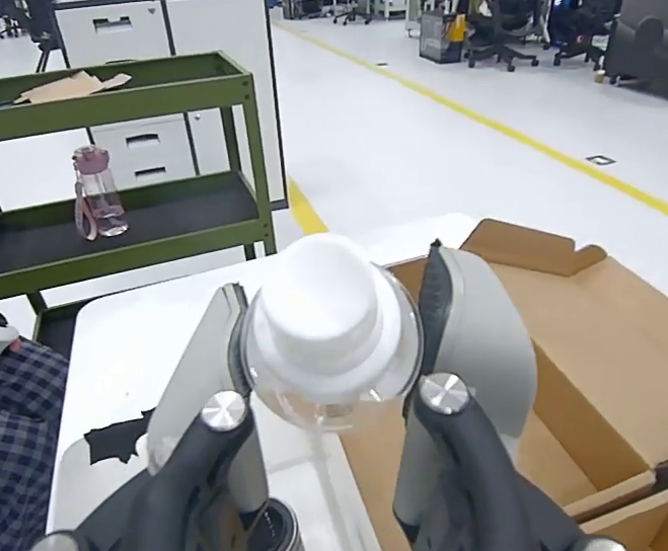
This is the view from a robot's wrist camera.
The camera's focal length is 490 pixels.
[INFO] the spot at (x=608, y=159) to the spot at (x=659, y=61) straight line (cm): 133
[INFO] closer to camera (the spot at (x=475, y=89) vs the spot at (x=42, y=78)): spot at (x=42, y=78)
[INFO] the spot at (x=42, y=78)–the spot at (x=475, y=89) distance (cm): 307
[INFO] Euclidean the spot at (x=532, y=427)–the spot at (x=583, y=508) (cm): 13
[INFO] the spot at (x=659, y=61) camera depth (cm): 311
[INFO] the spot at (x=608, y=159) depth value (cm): 243
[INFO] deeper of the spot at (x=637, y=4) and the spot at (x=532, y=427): spot at (x=637, y=4)
